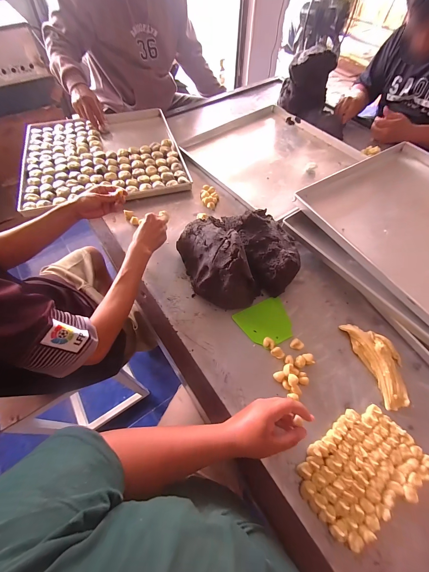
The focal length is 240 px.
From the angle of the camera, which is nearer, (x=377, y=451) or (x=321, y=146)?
(x=377, y=451)

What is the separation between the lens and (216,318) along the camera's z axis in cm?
56.6

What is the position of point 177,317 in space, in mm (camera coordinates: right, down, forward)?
(-85, 72, 564)

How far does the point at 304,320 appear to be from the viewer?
558mm

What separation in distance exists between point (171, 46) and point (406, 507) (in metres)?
1.591

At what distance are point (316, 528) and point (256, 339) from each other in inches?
12.12

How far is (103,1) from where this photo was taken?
0.859 meters

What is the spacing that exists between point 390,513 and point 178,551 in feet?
1.265

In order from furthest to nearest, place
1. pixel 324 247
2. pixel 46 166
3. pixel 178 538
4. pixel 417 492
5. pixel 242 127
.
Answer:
pixel 242 127 → pixel 46 166 → pixel 324 247 → pixel 417 492 → pixel 178 538

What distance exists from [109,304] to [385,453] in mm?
565

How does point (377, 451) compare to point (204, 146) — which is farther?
point (204, 146)

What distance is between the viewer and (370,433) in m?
0.439

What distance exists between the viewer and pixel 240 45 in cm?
156.7

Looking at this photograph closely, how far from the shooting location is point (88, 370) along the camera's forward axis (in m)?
0.634

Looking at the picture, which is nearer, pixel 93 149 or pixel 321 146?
pixel 93 149

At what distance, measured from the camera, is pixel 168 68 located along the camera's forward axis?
108.9 cm

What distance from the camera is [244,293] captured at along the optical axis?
559 mm

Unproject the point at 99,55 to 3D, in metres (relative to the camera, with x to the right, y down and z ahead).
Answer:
(-0.453, -0.905, 0.962)

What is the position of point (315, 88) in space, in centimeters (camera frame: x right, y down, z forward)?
(37.5, -73.2, 90.8)

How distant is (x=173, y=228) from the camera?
70.5 centimetres

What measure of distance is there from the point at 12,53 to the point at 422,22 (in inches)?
78.34

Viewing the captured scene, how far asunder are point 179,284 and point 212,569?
1.577ft

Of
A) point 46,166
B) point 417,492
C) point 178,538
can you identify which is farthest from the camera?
point 46,166
